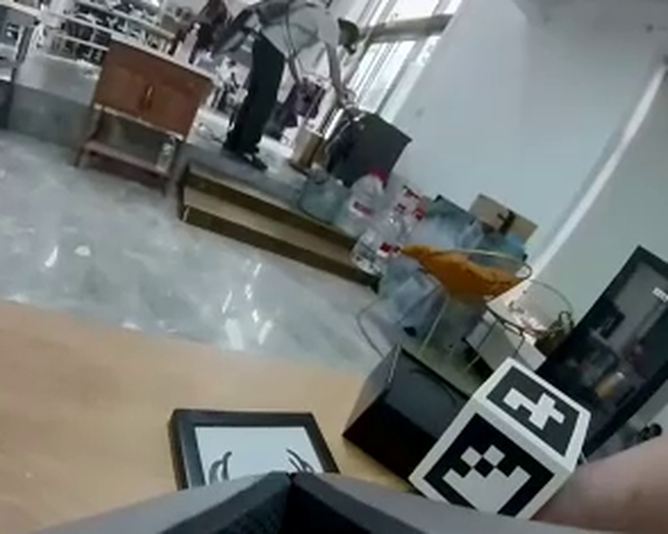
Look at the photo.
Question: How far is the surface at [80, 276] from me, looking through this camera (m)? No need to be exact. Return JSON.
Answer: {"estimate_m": 0.9}

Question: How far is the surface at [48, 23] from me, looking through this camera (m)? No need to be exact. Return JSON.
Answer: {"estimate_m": 4.2}

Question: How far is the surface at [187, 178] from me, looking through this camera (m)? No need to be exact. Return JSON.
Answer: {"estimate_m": 2.0}

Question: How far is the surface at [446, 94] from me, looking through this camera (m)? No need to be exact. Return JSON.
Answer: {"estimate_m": 3.3}

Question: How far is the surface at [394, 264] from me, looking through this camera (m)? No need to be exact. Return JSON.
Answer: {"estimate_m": 2.3}

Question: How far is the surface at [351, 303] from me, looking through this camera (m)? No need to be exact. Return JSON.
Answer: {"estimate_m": 2.0}

